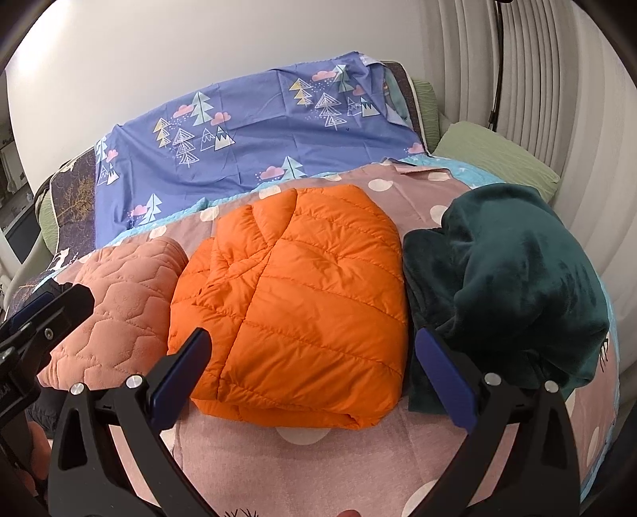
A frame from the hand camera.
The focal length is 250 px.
depth from camera for the spot at pixel column 319, row 311
Use centimeters. A rough figure will do. Leave out the unit.
Answer: 20
Can you tell how far the spot at pixel column 220, row 306 is from the camera, in centimeters? A rough figure will do. Leave out the unit.
Answer: 21
Between the spot at pixel column 187, row 85 and the spot at pixel column 203, row 378, how far is it, in centimeters? A rough figure will do. Leave out the unit.
Answer: 116
which one is more distant the spot at pixel column 187, row 85 or the spot at pixel column 264, row 275
Answer: spot at pixel column 187, row 85
between the spot at pixel column 203, row 378 and the spot at pixel column 181, row 426 which is further from camera
Answer: spot at pixel column 181, row 426
At what distance from the camera does the spot at pixel column 449, row 70 appear, in centimeters? A rough figure will do. Leave out the unit.
Answer: 80
Roughly how far is the spot at pixel column 449, row 70 from the spot at pixel column 264, row 275 in the actual scene, in centimeters? A rough figure will do. Leave out the unit.
Answer: 132
